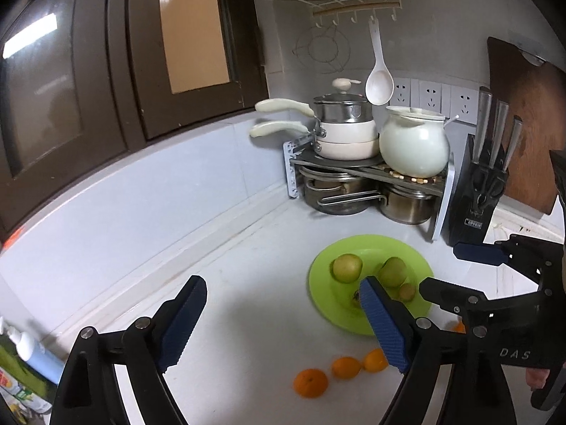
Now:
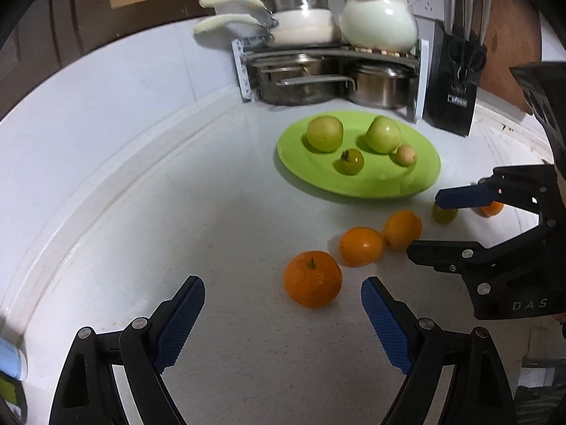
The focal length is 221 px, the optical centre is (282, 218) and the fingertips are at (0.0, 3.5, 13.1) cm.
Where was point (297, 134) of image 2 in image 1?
[327, 260]
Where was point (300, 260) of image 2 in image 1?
[304, 375]
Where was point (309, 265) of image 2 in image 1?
[309, 380]
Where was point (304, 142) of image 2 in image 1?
[331, 269]
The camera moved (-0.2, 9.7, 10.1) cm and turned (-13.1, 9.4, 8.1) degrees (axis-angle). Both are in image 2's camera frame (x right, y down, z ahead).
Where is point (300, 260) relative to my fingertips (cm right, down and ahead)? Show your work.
Same point in image 1: (304, 375)
Lens distortion: too large to triangulate
Estimated depth ≈ 14.4 cm
Right of the camera = (x - centre x) * depth / focal length = (300 - 282) * 14.4 / 221 = 1.2 cm
Down from the camera = (y - centre y) * depth / focal length = (260 - 218) * 14.4 / 221 = 2.7 cm
From the fingertips = (right, down, depth) - fingertips = (1.2, 2.7, 14.4) - (0.0, 3.5, 13.1) = (1.2, -0.8, 1.3) cm
Between the fingers? maybe
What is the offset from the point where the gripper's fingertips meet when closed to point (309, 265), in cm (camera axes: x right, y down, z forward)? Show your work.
Same point in image 1: (309, 380)
Lens distortion: too large to triangulate
Estimated depth ≈ 13.8 cm
Right of the camera = (x - centre x) * depth / focal length = (309 - 282) * 13.8 / 221 = 1.7 cm
Down from the camera = (y - centre y) * depth / focal length = (265 - 218) * 13.8 / 221 = 2.9 cm
From the fingertips = (right, down, depth) - fingertips = (1.7, 2.9, 13.8) - (0.0, 3.5, 13.1) = (1.7, -0.6, 0.7) cm
Between the fingers? maybe
